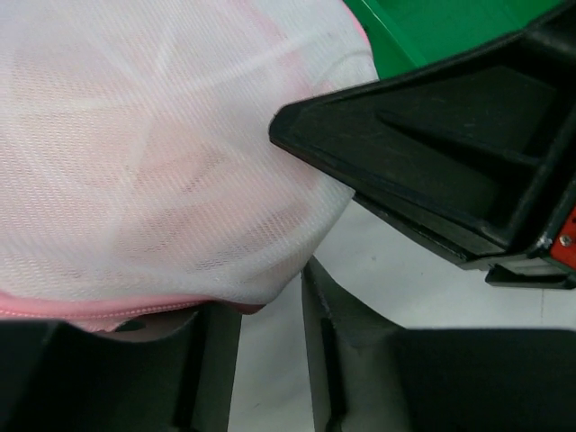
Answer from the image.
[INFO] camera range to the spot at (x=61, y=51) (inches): 4.3
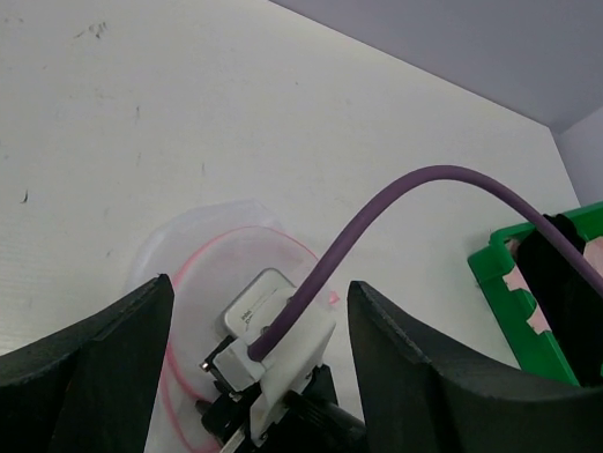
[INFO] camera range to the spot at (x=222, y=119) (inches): 19.7
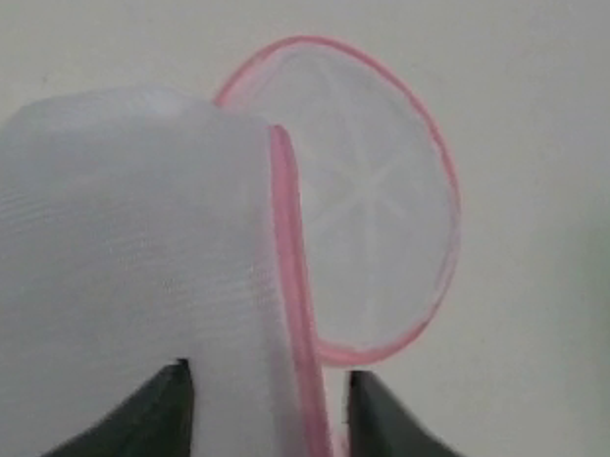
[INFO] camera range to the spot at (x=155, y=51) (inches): 13.4
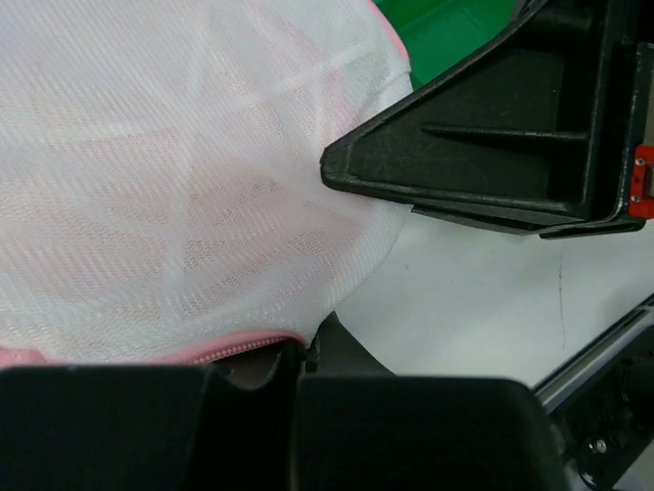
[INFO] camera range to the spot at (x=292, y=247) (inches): 5.0
